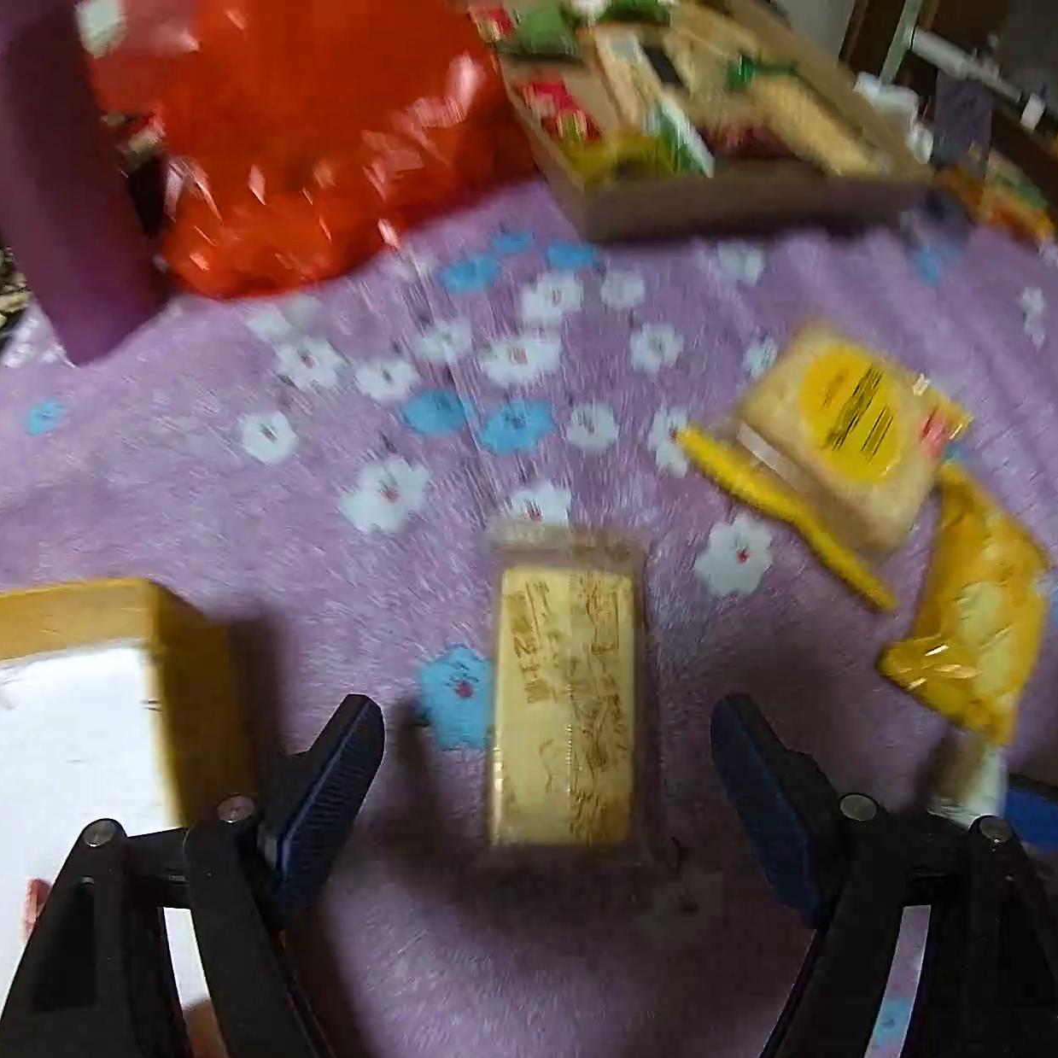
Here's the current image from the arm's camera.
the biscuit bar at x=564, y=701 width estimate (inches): 1.4
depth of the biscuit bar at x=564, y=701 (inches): 4.8
